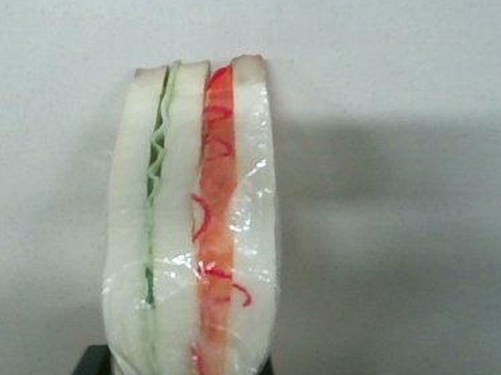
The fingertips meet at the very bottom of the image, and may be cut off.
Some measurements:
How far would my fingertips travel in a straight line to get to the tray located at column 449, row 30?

about 146 millimetres

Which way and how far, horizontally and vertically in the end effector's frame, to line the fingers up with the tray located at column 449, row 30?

right 92 millimetres, up 108 millimetres

